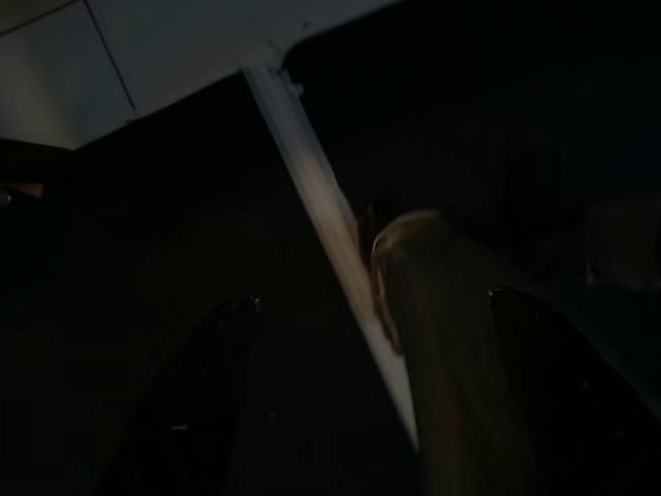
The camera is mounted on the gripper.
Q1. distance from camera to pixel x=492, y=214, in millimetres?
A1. Around 589 mm.

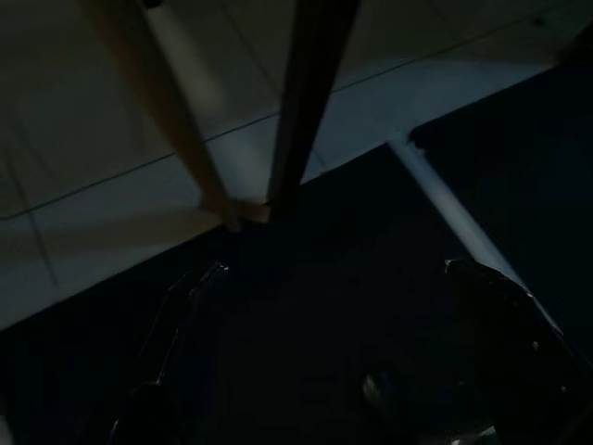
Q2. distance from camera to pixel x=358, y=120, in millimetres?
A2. Around 912 mm.

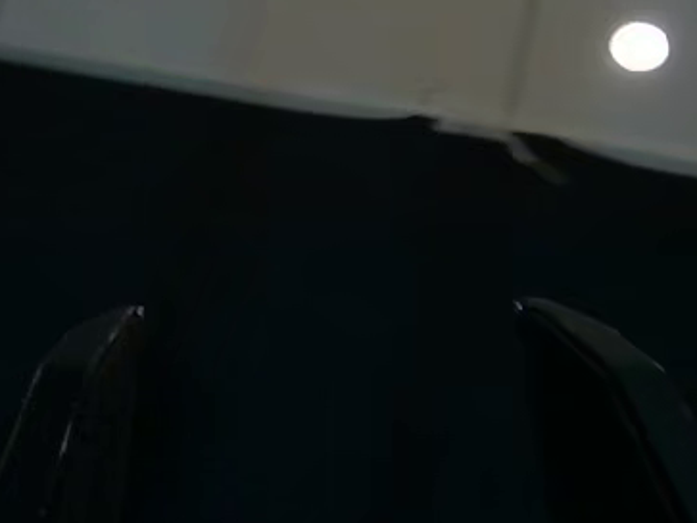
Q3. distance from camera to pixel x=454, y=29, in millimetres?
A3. Around 752 mm.

